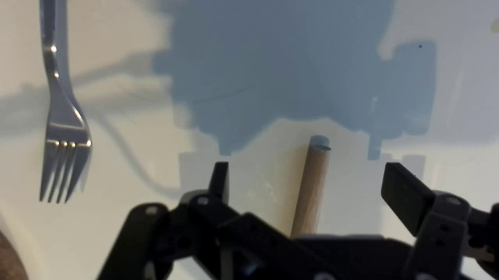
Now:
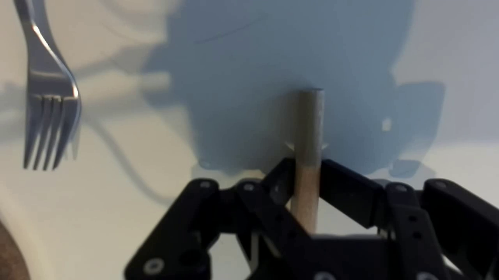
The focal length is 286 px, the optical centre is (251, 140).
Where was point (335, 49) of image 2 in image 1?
[305, 117]
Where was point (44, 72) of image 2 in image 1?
[62, 125]
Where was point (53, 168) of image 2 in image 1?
[65, 201]
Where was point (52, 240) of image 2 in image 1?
[55, 261]
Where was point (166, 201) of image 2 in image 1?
hidden
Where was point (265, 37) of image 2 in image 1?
[249, 105]
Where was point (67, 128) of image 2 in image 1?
[77, 171]
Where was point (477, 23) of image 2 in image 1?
[416, 105]
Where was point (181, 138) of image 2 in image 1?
[175, 180]
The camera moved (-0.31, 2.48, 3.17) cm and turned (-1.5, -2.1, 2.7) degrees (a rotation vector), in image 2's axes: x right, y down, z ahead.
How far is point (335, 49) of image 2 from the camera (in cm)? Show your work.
Match in image 1: (305, 117)
Lens distortion: small
Corrected for the turn = (305, 117) rotated by (1.5, 2.1, -2.7) degrees = (315, 106)
Parallax in y = 106 - 49 = 57 px
Pixels from centre = 106 - 140 = -34 px
Depth = (focal length * move down - pixels from centre * move ahead) / parallax = (286 * 2.48 - (-34) * 3.17) / 57 = (709.28 - (-107.78)) / 57 = 817.06 / 57 = 14.3 cm
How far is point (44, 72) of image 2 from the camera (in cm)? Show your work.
Match in image 1: (62, 125)
Lens distortion: small
Corrected for the turn = (62, 125) rotated by (1.5, 2.1, -2.7) degrees = (76, 126)
Parallax in y = 126 - 72 = 54 px
Pixels from centre = 126 - 140 = -14 px
Depth = (focal length * move down - pixels from centre * move ahead) / parallax = (286 * 2.48 - (-14) * 3.17) / 54 = (709.28 - (-44.38)) / 54 = 753.66 / 54 = 14.0 cm
